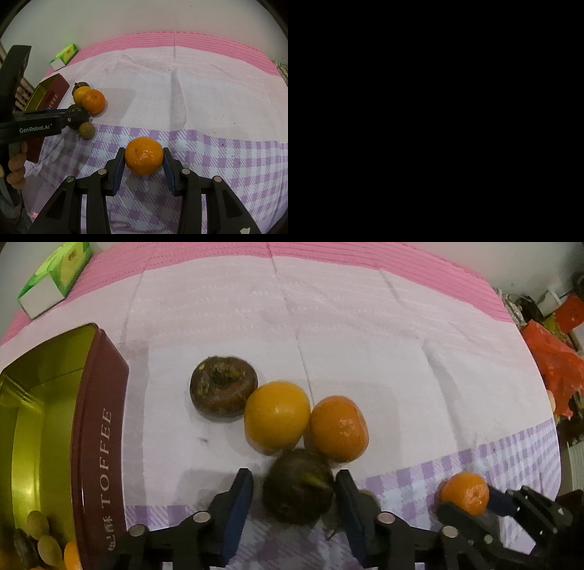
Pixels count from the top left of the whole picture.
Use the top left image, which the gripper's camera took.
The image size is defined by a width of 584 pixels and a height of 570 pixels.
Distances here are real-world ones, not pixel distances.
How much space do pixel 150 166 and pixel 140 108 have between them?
0.089 m

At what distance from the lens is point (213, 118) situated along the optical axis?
0.130 meters

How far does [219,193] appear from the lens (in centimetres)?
4.8

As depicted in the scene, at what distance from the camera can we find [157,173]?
11.4 cm

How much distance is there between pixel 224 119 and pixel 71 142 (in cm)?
23.7

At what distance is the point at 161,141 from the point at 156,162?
40 millimetres

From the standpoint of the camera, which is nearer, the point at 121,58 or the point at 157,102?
the point at 157,102

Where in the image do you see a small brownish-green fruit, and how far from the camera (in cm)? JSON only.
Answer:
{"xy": [86, 130], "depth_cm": 13.9}

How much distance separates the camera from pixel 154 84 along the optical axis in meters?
0.177

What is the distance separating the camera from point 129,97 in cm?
17.3

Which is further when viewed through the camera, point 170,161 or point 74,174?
point 74,174

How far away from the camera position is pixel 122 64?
0.749 ft

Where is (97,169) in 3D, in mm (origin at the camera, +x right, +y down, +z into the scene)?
(-60, 62, 128)

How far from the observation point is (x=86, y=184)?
66mm

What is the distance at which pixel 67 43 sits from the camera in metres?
0.356

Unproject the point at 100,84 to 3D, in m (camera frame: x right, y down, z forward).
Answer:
(-0.088, -0.079, 0.209)

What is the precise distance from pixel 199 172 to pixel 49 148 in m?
0.257

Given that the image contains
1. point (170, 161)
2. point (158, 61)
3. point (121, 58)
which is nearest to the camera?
point (170, 161)
